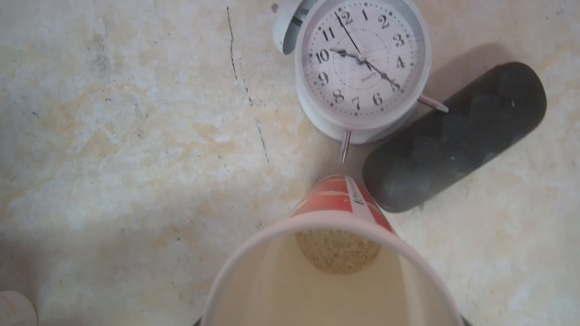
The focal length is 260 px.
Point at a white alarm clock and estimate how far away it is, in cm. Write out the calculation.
Pixel: (355, 34)
Opposite edges: (295, 71), (420, 13)
Size in pixels = sqrt((420 - 295)^2 + (71 - 13)^2) = 138 px
True size: about 10.2 cm
Depth = focal length * true size / size in pixels = 260 * 10.2 / 138 = 19.2 cm
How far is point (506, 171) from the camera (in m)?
0.241
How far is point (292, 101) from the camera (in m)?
0.250
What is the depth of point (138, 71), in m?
0.257
